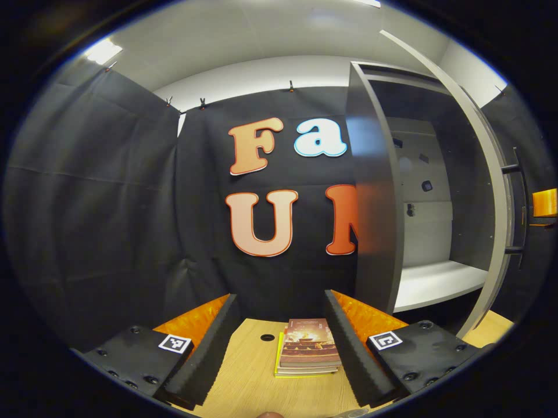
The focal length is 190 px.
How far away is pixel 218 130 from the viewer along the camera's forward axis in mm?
877

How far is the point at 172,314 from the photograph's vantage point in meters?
0.633

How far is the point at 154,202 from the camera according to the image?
700mm

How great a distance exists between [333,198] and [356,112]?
0.394m

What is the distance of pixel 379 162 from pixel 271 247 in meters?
0.584

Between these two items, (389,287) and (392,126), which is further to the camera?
(392,126)

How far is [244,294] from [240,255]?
231 millimetres

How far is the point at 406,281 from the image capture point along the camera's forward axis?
38.6cm

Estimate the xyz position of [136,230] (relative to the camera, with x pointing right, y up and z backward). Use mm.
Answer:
(-578, -98, -587)

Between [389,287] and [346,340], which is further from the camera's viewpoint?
[389,287]

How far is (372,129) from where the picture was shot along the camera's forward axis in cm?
33.3

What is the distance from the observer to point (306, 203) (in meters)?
0.749

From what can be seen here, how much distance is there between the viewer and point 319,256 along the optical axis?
72.8 centimetres

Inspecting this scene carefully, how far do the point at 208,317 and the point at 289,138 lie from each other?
837mm

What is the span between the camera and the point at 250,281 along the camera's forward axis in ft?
2.612

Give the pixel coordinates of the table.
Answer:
(250,383)

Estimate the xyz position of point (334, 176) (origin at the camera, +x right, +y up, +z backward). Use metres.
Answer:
(0.229, 0.151, -0.731)

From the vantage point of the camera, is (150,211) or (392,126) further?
(150,211)
